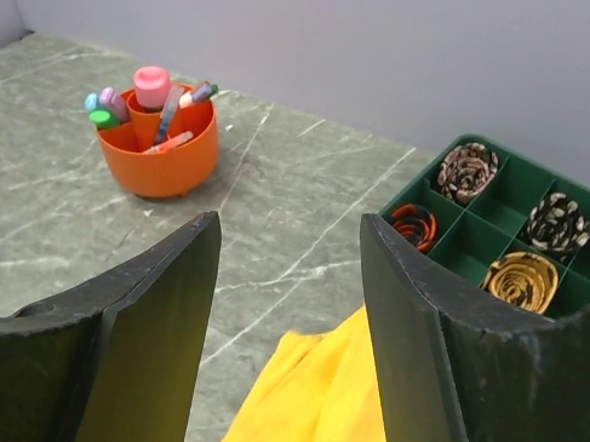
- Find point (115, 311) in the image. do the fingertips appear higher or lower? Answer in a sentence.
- The fingertips are higher in the image.
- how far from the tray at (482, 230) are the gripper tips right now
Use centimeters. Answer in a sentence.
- The distance from the fingertips to the tray at (482, 230) is 44.7 cm.
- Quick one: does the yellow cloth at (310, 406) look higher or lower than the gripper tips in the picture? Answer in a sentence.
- The yellow cloth at (310, 406) is lower in the picture.
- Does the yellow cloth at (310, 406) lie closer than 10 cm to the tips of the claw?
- No
